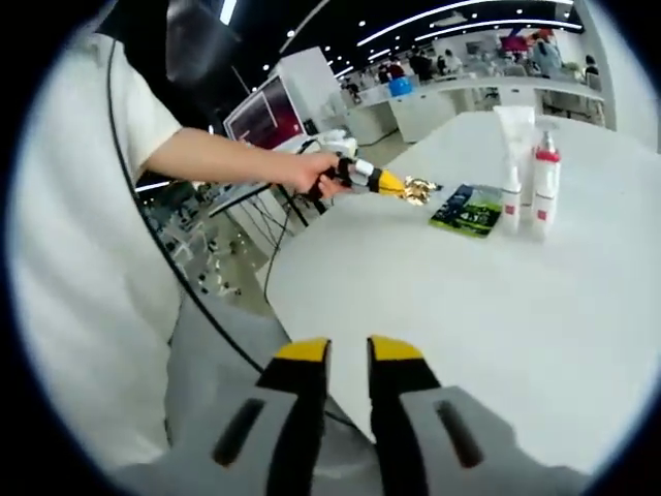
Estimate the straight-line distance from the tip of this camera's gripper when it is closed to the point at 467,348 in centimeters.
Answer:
15.2

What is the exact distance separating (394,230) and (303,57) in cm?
474.1

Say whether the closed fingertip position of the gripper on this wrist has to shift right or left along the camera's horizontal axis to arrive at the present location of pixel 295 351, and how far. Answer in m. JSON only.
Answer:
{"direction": "left", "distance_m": 0.035}

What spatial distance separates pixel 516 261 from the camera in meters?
0.229

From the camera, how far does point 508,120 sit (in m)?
0.189

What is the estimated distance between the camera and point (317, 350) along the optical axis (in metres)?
0.097

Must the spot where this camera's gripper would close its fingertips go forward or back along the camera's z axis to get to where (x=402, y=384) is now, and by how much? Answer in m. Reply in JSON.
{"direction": "back", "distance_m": 0.061}

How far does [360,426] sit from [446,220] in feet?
1.106

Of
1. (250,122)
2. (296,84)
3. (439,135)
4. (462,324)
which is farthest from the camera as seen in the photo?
(296,84)

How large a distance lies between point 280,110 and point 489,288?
0.685m

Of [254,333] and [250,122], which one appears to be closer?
[254,333]

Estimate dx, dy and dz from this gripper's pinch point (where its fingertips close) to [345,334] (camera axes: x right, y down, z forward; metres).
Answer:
(-0.011, 0.072, 0.153)

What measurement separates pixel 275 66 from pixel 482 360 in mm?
4992

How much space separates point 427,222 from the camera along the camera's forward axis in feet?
1.231

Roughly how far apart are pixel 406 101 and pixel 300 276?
2876 millimetres

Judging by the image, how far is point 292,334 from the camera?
318 millimetres

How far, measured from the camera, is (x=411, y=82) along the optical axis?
2.751 metres

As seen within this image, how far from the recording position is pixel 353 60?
390.3 cm

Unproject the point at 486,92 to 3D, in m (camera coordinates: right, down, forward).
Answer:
(2.949, -3.110, 2.964)

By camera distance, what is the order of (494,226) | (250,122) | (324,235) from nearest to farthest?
(494,226), (324,235), (250,122)

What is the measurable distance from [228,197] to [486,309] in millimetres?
667

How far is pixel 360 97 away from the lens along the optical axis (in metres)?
3.056

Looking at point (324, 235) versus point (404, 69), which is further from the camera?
point (404, 69)

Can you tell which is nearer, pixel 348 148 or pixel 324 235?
pixel 348 148

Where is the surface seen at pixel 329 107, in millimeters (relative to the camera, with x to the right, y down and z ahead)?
(-303, -2659, 3716)

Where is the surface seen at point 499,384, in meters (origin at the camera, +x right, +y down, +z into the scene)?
(0.156, 0.145, 0.140)

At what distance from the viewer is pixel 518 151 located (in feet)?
0.665
